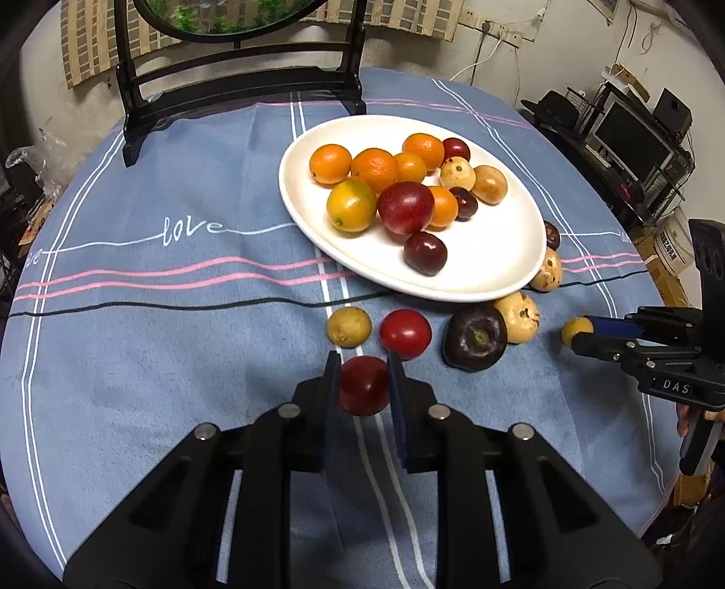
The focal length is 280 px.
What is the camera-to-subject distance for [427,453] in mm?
65

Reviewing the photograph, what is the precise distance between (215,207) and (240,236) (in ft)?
0.154

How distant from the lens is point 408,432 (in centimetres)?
7.2

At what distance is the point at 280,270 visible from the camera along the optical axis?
199mm

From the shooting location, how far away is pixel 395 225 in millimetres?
192

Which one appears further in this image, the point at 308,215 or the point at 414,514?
the point at 308,215

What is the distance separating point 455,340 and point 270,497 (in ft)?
0.491

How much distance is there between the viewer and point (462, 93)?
0.461m

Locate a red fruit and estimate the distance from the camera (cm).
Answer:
(364, 385), 12.3 cm

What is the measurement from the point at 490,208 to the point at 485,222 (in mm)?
28

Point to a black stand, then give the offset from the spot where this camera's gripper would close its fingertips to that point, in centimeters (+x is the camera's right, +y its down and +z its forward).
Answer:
(240, 86), offset (-17.7, -32.9, 17.1)

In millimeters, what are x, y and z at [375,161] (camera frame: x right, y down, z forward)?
(11, -104, 215)

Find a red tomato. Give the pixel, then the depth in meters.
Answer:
(404, 333), 0.164 meters

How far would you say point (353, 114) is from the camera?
0.351 meters

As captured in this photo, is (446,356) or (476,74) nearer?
(446,356)

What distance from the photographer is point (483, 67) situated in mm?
833

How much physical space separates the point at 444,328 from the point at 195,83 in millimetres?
458

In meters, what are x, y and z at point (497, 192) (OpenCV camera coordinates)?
(0.141, -0.099, 0.254)

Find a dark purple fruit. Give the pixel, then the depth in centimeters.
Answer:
(475,336), 16.9 centimeters

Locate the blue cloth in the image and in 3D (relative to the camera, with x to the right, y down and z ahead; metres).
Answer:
(181, 354), at (-0.118, 0.044, 0.151)

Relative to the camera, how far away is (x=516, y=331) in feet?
0.587

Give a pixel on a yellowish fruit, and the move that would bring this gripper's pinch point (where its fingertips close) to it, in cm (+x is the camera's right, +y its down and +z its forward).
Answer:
(349, 326), offset (-0.7, -1.1, 3.4)

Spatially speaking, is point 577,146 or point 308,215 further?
point 577,146
